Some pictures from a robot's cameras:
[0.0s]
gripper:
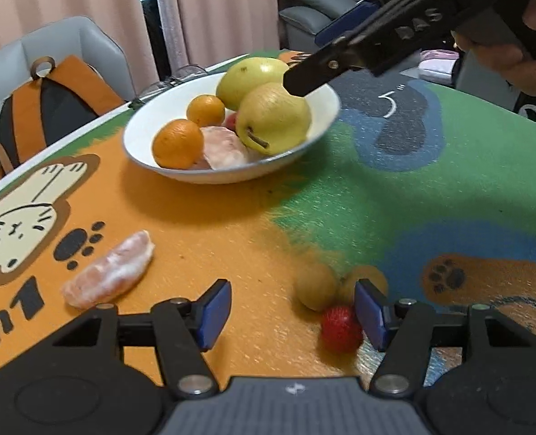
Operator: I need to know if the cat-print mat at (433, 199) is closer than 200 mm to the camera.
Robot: no
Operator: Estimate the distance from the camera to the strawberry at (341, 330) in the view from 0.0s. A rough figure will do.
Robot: I'd estimate 152 mm.
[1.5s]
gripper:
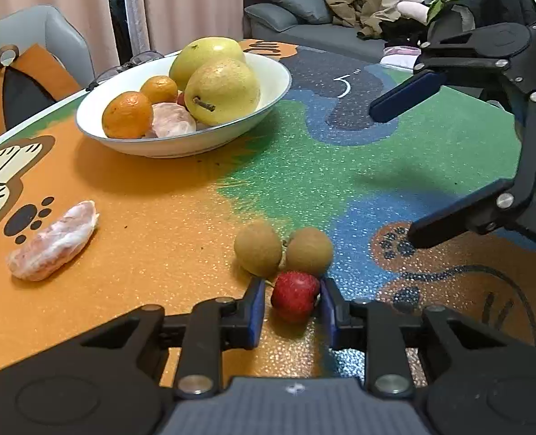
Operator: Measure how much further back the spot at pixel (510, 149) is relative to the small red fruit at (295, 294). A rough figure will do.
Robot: by 119 mm
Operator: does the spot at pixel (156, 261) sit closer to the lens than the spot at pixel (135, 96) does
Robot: yes
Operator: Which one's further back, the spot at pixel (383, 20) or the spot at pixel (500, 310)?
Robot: My answer is the spot at pixel (383, 20).
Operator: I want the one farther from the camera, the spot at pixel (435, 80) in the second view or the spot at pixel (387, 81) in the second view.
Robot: The spot at pixel (387, 81) in the second view, it's more distant.
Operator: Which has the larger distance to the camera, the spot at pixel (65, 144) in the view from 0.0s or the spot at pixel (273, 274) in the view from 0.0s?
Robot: The spot at pixel (65, 144) in the view from 0.0s is further away.
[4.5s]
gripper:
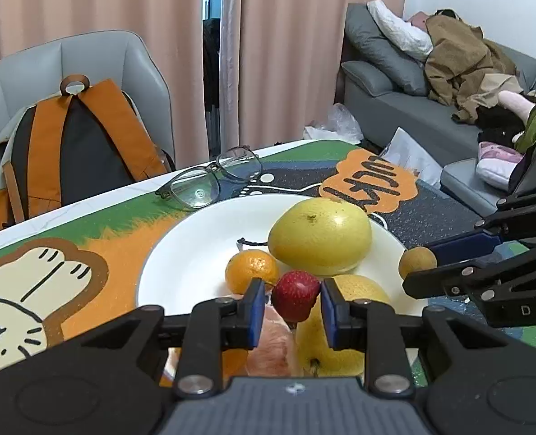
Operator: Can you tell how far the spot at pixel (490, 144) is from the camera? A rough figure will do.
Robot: Roughly 1077 mm from the viewpoint.
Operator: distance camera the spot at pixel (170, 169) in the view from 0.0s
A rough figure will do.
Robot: 230 mm or so.
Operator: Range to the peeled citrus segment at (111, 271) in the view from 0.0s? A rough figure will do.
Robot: Roughly 194 mm.
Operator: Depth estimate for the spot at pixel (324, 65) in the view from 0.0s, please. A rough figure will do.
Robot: The depth is 175 mm.
